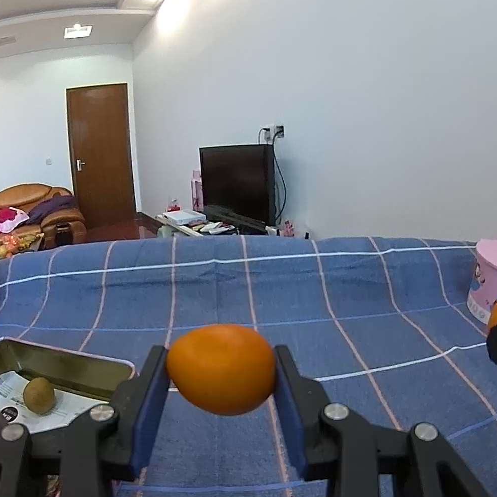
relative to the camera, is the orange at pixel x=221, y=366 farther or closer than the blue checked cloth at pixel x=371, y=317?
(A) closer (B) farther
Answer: (A)
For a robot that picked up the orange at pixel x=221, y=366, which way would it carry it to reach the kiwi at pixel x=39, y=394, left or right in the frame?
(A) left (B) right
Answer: (A)
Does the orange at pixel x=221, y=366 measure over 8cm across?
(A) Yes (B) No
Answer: (B)
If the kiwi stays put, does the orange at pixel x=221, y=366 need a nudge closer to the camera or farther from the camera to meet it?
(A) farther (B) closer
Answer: (A)
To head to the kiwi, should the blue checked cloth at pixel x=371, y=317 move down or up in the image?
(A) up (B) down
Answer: (B)
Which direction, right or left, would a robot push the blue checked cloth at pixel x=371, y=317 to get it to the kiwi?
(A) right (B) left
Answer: (B)
